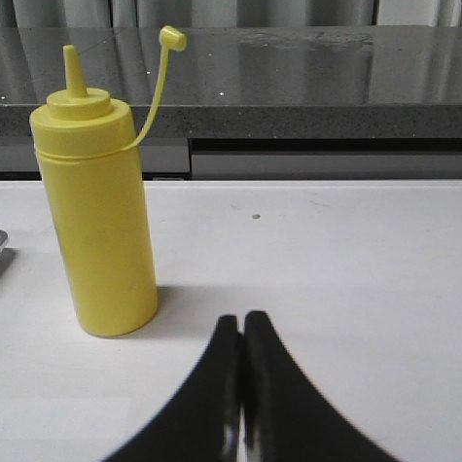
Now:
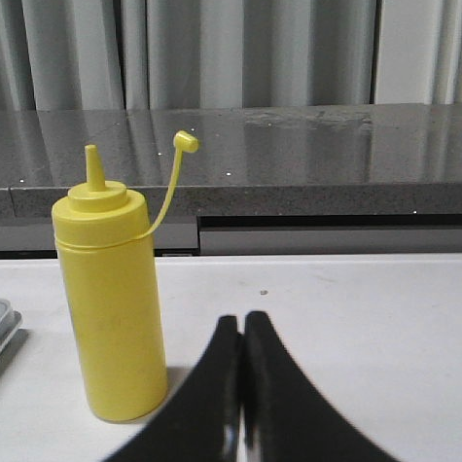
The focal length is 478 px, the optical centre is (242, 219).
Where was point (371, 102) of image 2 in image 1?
[373, 23]
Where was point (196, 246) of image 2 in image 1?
[188, 170]
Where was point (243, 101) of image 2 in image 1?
[238, 21]
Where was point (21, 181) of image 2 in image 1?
[2, 98]
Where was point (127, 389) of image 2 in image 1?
[117, 305]
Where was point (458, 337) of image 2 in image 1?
[450, 260]
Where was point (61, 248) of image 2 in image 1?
[42, 159]
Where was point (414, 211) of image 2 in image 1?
[414, 134]
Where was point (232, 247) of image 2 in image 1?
[225, 171]
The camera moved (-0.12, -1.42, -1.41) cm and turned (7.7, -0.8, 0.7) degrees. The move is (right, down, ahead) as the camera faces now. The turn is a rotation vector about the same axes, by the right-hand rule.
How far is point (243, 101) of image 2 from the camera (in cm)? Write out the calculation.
Same point in image 1: (238, 21)
Lens distortion: small
Corrected for the turn = (238, 21) rotated by (-7.7, 0.8, -0.7) degrees = (243, 93)
Disparity in y = 93 − 101 = -8 px, too small to triangulate
Depth ≈ 115.8 cm
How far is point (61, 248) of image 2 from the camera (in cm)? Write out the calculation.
Same point in image 1: (42, 159)
Lens distortion: small
Corrected for the turn = (42, 159) rotated by (-7.7, 0.8, -0.7) degrees = (51, 226)
Disparity in y = 226 − 248 = -22 px
Pixels from centre = 226 − 219 = 7 px
Depth = (focal length × move down − pixels from centre × move ahead) ÷ disparity = (478 × (-1.42) − 7 × (-1.41)) ÷ (-22) = (-678.76 − (-9.87)) ÷ (-22) = -668.89 ÷ (-22) = 30.4 cm
